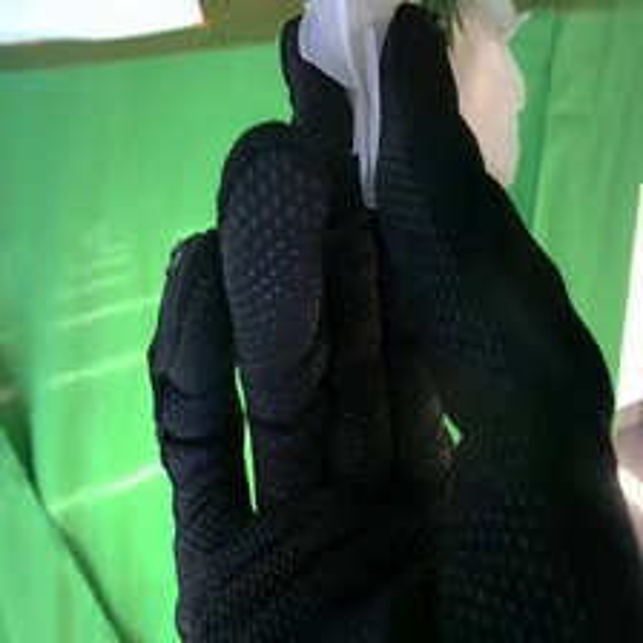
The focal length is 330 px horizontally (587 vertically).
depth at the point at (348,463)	102 millimetres
